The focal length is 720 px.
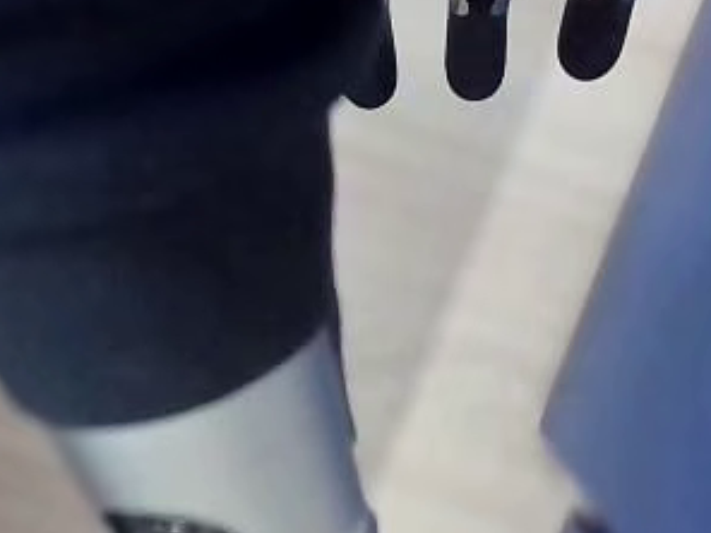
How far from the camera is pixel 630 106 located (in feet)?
1.047

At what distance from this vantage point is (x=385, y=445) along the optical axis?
13.07 inches

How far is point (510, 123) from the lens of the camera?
1.026ft

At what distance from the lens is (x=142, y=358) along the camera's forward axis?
2.43 inches

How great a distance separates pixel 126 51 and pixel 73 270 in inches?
0.68

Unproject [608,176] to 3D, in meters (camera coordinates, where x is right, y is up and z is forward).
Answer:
(0.116, 0.042, 0.323)

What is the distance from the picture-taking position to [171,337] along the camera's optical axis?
61mm

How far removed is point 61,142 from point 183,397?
25 mm

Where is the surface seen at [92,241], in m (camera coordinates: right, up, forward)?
(-0.020, 0.002, 0.056)

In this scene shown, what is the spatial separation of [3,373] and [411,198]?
0.258m

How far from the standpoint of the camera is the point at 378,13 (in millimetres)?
63

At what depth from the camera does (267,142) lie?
0.057 metres

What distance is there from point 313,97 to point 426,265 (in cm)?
26.5

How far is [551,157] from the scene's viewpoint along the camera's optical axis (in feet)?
1.042

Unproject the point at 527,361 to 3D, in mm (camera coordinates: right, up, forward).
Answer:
(81, -44, 335)

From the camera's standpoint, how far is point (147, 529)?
2.71 inches
